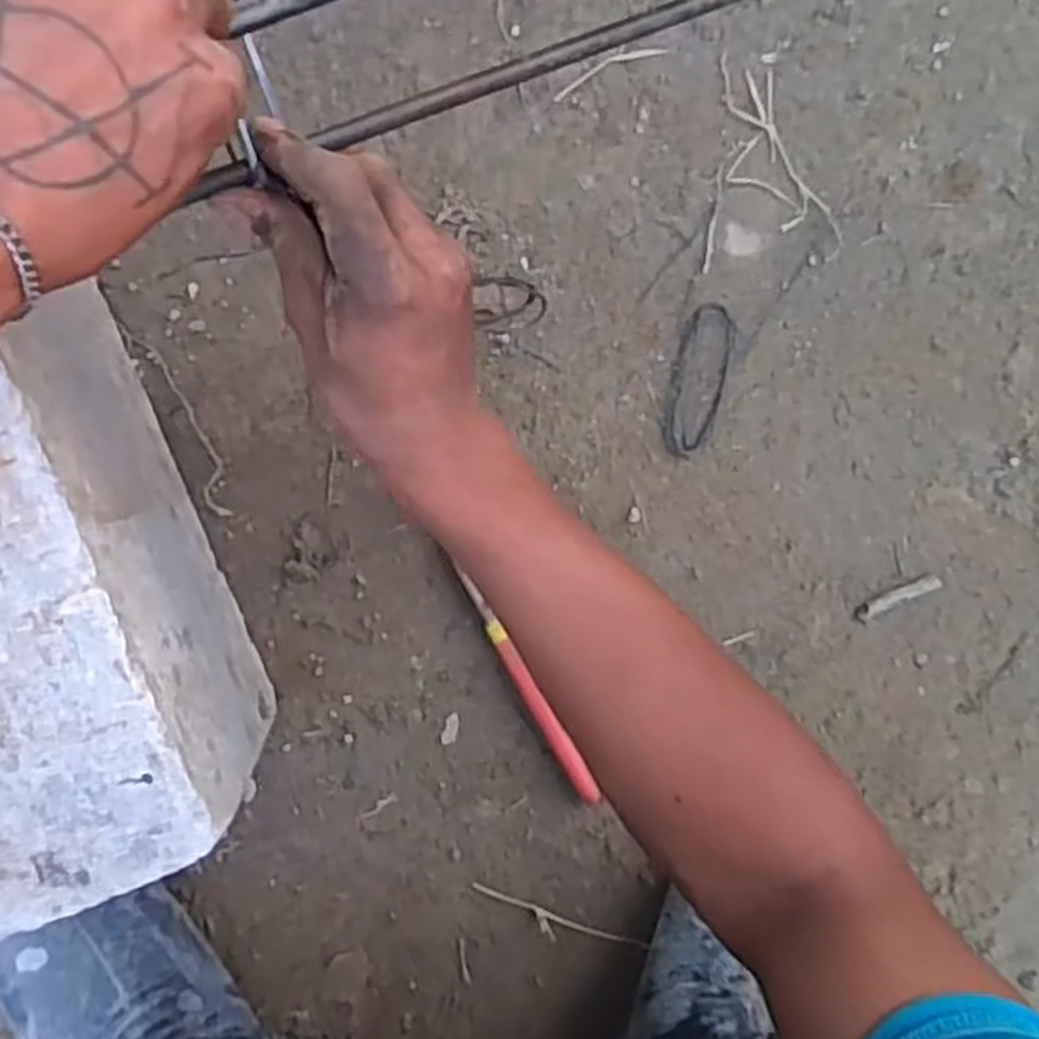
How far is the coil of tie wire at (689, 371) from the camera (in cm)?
56.2
